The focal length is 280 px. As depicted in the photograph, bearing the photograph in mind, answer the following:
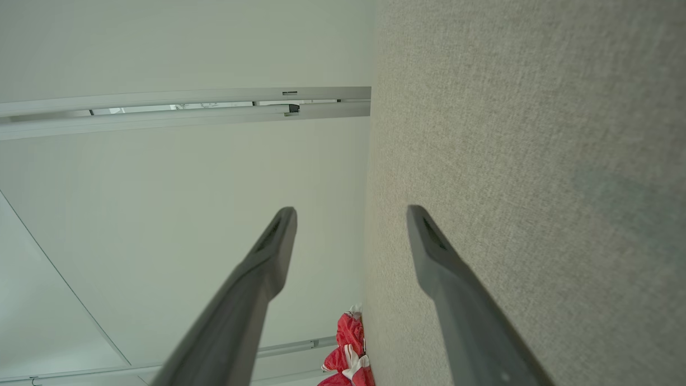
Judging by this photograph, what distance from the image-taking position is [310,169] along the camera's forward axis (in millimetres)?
785

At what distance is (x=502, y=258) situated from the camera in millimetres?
152

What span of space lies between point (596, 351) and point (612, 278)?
0.033 meters

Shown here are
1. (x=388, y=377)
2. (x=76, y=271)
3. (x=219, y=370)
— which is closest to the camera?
(x=219, y=370)

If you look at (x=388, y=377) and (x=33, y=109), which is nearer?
(x=388, y=377)

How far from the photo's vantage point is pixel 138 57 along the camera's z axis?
1.949 feet

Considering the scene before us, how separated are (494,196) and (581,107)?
6.2cm

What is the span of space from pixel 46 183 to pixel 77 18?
431 mm

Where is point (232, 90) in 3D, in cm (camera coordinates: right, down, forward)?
(-26.5, -24.6, 65.8)

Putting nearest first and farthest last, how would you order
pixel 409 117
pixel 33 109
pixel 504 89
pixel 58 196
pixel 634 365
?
pixel 634 365, pixel 504 89, pixel 409 117, pixel 33 109, pixel 58 196

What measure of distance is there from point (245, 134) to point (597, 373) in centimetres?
73.3

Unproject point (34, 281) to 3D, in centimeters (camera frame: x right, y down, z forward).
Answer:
(-96.9, 27.9, 80.9)

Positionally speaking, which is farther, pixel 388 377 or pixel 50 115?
pixel 50 115

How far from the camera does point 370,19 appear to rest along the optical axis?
2.033 ft

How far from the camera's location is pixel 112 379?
1075 millimetres

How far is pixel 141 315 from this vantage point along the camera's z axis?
979 millimetres

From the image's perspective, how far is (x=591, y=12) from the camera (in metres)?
0.094

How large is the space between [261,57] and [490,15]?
59.8 centimetres

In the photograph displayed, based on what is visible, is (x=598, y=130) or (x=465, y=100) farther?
(x=465, y=100)

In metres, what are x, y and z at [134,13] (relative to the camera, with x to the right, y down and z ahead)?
(-0.437, -0.377, 0.551)

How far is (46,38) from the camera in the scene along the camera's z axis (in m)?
0.546

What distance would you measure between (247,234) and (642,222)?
881 mm

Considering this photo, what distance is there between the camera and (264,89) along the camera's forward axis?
66.7cm
